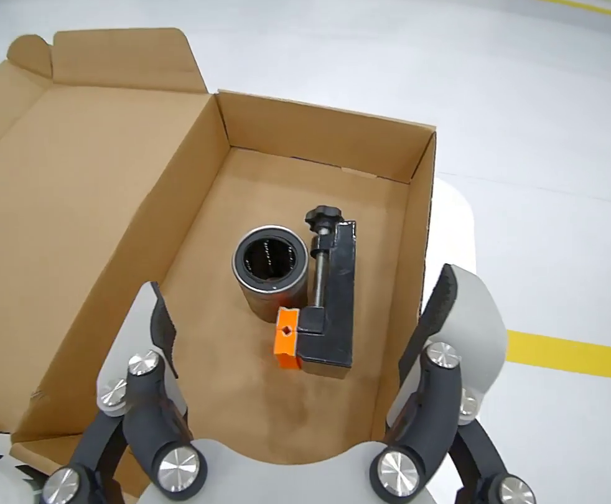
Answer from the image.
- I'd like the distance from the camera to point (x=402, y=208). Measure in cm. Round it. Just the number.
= 31
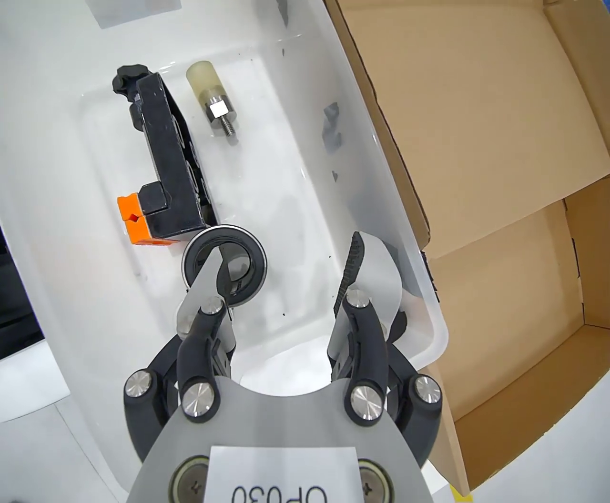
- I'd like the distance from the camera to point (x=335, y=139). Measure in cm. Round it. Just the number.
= 16
